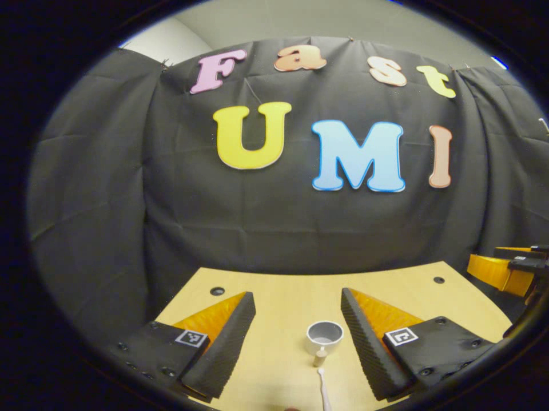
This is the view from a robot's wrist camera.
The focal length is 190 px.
- closer to camera: the spot at pixel [341, 125] or the spot at pixel [149, 136]?
- It looks like the spot at pixel [341, 125] is nearer.
- closer to camera: the spot at pixel [271, 137] or the spot at pixel [392, 324]?
- It looks like the spot at pixel [392, 324] is nearer.
- Work out how far the spot at pixel [429, 133] is from the camera's viewpoint. (Unit: inches)
- Looks like 21.3 in.
- Please determine how far apart the spot at pixel [434, 269] and the spot at pixel [194, 246] are. (Unit: inches)
- They're about 45.0 in apart.
- Taking 77 in as the threshold, is the spot at pixel [194, 246] beyond it from the camera?
- nope
- How long would a straight line from the spot at pixel [429, 133] to the spot at pixel [149, 136] be in inches?
- Roughly 55.4 in in a straight line.
